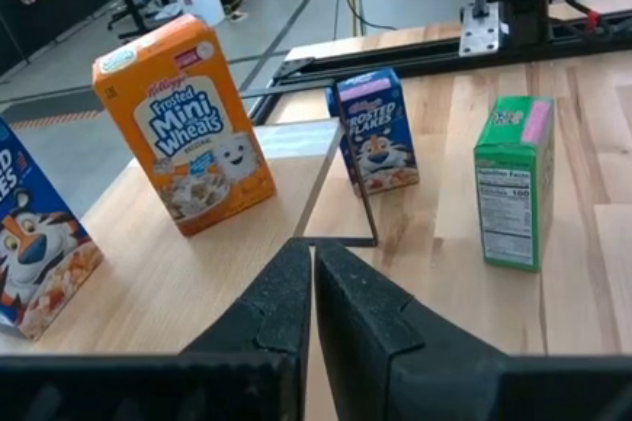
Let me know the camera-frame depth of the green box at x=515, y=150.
roughly 12.6 inches
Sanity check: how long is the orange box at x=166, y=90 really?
roughly 5.0 inches
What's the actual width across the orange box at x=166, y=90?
roughly 2.8 inches
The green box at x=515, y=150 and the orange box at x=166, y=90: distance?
roughly 9.2 inches
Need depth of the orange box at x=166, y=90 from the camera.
roughly 10.6 inches
